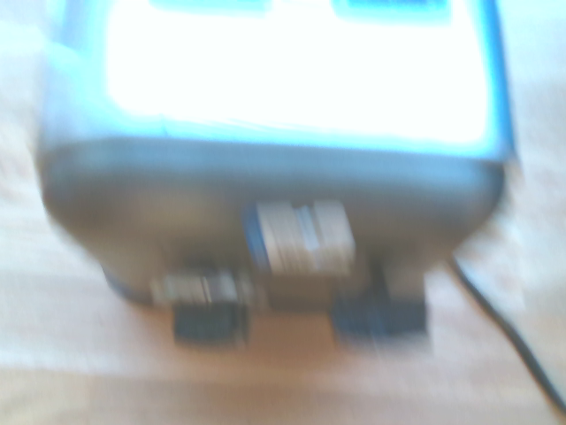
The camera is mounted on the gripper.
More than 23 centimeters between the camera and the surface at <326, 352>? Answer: yes
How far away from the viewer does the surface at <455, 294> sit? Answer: The surface at <455, 294> is at a depth of 32.6 centimeters.
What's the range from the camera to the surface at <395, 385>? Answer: Measured from the camera, the surface at <395, 385> is 31.2 centimeters away.
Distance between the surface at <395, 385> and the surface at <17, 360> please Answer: The direct distance between the surface at <395, 385> and the surface at <17, 360> works out to 21.4 centimeters.
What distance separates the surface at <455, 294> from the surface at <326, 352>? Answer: The distance from the surface at <455, 294> to the surface at <326, 352> is 8.6 centimeters.
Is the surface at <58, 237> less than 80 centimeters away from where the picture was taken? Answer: yes
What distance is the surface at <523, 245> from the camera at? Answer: The surface at <523, 245> sits 33.7 centimeters from the camera.
